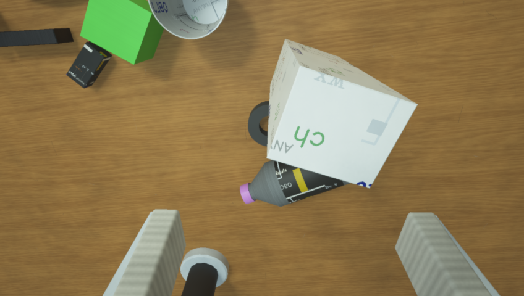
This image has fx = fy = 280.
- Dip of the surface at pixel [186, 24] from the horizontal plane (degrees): 79
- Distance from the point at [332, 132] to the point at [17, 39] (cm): 40.6
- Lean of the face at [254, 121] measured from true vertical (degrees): 90
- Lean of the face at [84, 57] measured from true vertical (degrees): 90
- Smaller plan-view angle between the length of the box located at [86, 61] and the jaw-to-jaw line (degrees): 47
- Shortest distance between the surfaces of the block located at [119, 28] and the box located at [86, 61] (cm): 1.9
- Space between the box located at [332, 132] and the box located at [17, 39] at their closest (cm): 27.0
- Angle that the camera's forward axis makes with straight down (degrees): 25
